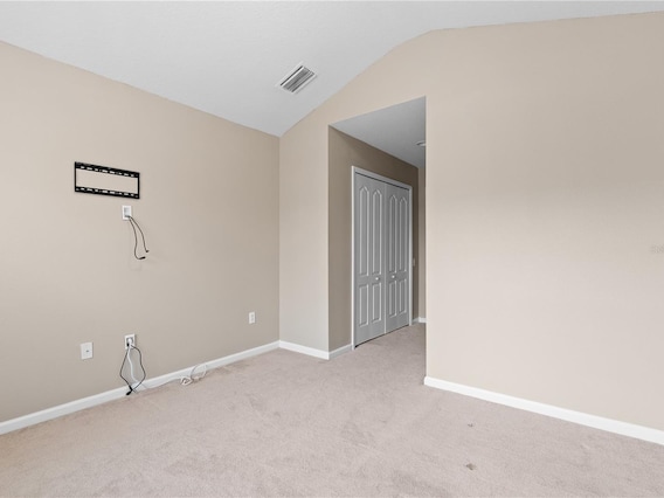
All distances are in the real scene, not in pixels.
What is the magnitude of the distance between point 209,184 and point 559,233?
2911 millimetres

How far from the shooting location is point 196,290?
330cm

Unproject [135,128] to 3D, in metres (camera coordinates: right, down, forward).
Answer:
(-1.60, -0.98, 2.83)

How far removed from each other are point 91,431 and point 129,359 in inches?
25.5

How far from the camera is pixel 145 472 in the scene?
183 centimetres

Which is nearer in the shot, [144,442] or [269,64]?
[144,442]

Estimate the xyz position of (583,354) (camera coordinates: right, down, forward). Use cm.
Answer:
(167, 70, 244)

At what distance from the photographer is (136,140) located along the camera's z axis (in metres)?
2.83

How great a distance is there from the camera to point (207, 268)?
3.38m

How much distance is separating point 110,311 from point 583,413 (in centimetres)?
344

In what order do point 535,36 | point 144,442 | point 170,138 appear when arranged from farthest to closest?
1. point 170,138
2. point 535,36
3. point 144,442

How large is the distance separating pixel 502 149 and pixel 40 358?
3584 millimetres

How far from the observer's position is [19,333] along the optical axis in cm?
224

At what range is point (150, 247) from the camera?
2930 mm

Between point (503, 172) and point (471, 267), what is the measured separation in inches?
29.5

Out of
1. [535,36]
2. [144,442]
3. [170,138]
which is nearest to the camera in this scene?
[144,442]

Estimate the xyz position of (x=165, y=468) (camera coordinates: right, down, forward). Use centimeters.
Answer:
(-89, 117, 187)

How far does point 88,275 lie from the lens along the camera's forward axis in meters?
2.55

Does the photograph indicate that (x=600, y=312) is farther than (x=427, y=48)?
No

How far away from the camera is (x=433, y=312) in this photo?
9.93ft

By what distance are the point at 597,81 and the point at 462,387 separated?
7.70 ft

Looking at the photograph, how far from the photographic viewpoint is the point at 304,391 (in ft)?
9.52

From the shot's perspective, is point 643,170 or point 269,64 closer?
point 643,170
